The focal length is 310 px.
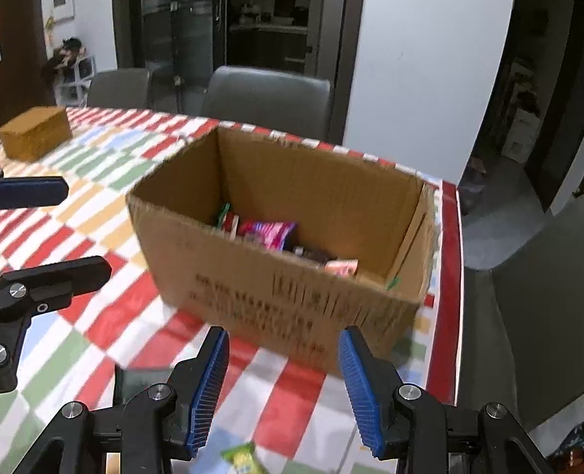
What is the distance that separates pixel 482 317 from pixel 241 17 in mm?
3852

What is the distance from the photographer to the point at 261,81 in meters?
0.724

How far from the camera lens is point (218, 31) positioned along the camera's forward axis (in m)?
1.312

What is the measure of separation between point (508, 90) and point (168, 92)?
11.254 ft

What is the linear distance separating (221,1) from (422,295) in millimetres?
1669

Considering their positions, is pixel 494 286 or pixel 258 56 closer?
pixel 494 286

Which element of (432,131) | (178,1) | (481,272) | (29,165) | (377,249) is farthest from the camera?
(178,1)

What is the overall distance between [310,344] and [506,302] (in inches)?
24.75

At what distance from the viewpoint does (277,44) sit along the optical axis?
2.917 meters

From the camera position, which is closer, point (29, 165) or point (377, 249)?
point (377, 249)

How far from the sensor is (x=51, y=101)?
5.255ft

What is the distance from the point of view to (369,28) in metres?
0.999

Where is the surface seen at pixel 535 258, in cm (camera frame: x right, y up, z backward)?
(54.6, -3.9, -52.6)

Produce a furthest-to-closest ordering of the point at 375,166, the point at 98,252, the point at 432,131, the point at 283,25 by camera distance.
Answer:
the point at 283,25 > the point at 432,131 > the point at 98,252 > the point at 375,166

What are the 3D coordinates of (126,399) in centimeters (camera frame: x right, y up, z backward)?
(-14.8, -14.4, -21.8)

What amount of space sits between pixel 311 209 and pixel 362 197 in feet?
0.195

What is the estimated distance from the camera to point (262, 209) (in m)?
0.357

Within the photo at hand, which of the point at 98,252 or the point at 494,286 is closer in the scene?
the point at 98,252

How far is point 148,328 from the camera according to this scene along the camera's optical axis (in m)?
0.287

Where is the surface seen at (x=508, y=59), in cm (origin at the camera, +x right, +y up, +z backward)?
(251.1, 208.9, -243.3)

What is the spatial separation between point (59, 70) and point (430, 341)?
8.172 feet

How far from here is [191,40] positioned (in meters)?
1.433

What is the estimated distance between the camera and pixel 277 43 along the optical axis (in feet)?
9.564
